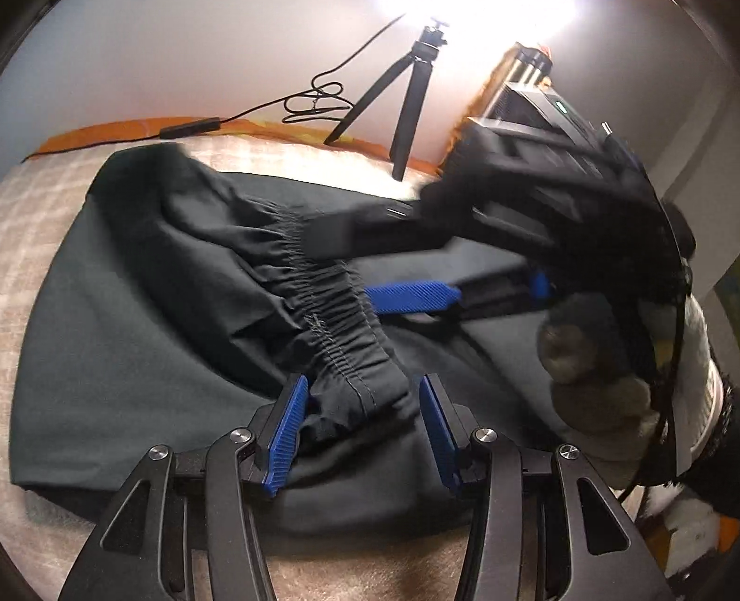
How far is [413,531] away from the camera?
0.104m

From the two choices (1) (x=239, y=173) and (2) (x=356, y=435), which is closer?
(2) (x=356, y=435)

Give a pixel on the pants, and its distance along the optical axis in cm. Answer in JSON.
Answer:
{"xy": [135, 332], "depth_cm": 9.7}

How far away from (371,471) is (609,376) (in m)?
0.112

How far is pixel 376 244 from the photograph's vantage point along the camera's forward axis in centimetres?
9.6

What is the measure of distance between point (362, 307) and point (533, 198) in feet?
0.310

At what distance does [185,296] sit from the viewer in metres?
0.114

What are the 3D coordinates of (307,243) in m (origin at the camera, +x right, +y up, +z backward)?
(-0.024, 0.022, -0.108)

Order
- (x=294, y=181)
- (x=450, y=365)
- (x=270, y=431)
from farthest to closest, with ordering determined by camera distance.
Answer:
(x=294, y=181)
(x=450, y=365)
(x=270, y=431)

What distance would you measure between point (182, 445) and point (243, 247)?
102mm

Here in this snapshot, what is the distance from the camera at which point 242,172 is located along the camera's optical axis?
0.678 feet

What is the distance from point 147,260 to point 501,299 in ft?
0.623

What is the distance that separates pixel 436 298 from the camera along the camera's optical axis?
16.6 cm

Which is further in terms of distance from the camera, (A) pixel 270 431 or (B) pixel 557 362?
(B) pixel 557 362

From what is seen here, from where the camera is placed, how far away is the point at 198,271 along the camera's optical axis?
119 mm

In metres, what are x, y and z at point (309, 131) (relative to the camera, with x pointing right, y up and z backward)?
(-0.077, 0.215, -0.316)

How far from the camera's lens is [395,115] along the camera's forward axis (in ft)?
1.184

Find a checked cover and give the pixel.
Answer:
(37, 219)

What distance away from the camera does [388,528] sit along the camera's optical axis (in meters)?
0.101

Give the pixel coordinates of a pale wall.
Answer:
[184,49]
